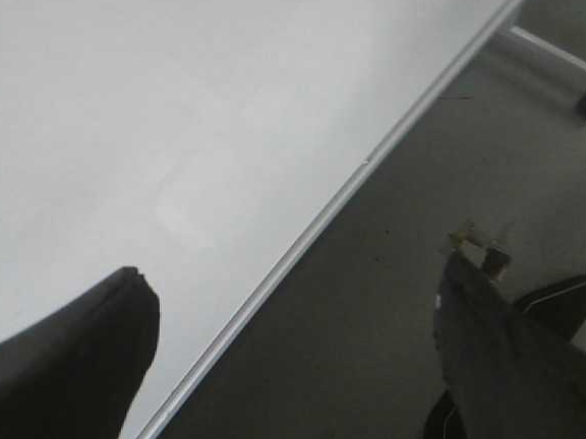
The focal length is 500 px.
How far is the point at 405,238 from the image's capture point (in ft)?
3.708

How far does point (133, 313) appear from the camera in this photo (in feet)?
0.340

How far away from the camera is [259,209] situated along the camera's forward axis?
1.381 feet

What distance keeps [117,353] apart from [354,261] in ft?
3.472

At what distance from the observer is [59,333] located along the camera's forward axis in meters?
0.083

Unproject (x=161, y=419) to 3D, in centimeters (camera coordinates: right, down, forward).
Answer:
(-11.2, 16.9, 43.8)

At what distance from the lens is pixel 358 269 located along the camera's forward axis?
1.132 m

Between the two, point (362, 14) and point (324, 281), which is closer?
point (362, 14)

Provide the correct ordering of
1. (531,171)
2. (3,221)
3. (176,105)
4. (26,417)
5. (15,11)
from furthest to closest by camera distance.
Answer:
(531,171)
(176,105)
(3,221)
(15,11)
(26,417)

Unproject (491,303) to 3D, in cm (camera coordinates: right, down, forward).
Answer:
(3.7, 1.5, 9.4)

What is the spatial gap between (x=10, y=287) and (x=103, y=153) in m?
0.104

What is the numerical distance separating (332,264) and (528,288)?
41.2cm

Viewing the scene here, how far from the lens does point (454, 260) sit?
112mm

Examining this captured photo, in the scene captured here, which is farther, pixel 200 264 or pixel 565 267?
pixel 565 267

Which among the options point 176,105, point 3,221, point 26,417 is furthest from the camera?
point 176,105

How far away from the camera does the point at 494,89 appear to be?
1.193 meters

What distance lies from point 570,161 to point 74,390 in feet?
4.039

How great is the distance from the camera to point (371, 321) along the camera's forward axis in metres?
1.095

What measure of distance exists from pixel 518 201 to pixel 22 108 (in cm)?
104.5

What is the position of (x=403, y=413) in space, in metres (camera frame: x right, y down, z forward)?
(0.221, 0.387, 1.028)

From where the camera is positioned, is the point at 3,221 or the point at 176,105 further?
the point at 176,105

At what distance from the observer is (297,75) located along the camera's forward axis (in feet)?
1.278

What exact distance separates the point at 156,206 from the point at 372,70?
0.220m
